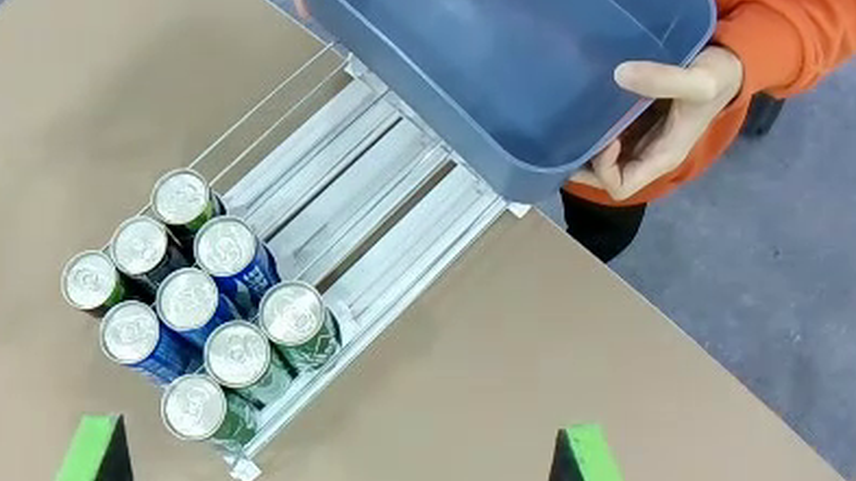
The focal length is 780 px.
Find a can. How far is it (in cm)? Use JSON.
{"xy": [201, 410], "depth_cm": 57.8}
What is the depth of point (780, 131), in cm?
167.4
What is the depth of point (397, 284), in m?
0.735
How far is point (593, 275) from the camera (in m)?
0.721
